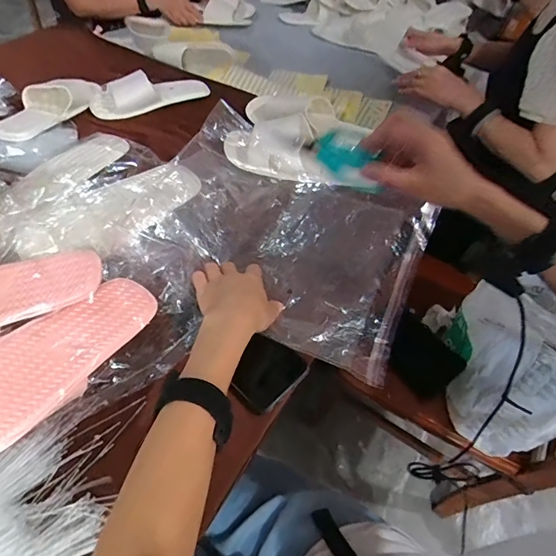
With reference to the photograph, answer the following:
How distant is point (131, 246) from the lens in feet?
1.56

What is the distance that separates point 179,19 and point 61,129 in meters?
0.89

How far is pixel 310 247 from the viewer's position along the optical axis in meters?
0.55

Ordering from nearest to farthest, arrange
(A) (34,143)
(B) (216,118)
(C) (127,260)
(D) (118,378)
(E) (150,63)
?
1. (D) (118,378)
2. (C) (127,260)
3. (B) (216,118)
4. (A) (34,143)
5. (E) (150,63)

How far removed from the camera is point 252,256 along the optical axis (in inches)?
21.98

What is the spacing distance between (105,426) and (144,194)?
0.941ft

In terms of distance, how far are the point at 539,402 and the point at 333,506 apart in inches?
15.21

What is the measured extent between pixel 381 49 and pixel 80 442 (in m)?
1.16

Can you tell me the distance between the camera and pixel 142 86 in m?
0.76

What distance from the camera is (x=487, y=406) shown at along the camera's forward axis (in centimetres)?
74.3

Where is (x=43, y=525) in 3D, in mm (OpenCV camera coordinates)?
(-196, 206, 338)

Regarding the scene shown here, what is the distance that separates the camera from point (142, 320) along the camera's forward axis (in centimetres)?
44.8

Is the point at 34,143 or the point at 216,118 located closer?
the point at 216,118

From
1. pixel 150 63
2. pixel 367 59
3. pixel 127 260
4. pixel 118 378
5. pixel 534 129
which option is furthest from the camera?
pixel 367 59

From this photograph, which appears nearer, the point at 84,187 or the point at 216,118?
the point at 84,187

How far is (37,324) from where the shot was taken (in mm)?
418

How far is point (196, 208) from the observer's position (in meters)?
0.55

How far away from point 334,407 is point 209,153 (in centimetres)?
89.9

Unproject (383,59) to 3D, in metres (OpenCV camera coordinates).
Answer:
(0.294, -0.609, 1.120)

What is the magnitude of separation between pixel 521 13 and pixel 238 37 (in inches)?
38.30

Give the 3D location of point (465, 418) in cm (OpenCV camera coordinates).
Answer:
(35.0, 26.2, 76.7)

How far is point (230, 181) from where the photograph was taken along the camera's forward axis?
0.60m

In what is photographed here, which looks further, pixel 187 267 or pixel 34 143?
pixel 34 143
